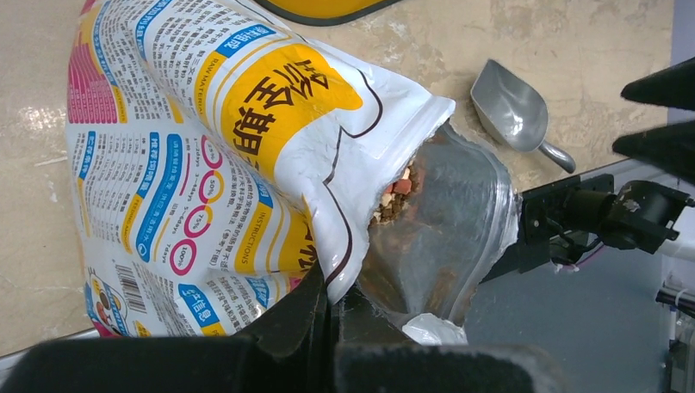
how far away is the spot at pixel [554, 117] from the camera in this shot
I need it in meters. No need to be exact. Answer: approximately 0.54m
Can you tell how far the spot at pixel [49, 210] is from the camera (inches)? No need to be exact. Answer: approximately 13in
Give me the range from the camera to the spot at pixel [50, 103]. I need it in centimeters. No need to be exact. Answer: approximately 32cm
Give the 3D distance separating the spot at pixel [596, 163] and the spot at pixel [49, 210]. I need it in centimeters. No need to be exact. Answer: approximately 73cm
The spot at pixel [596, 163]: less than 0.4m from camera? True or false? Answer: false
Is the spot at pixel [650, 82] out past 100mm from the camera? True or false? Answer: true
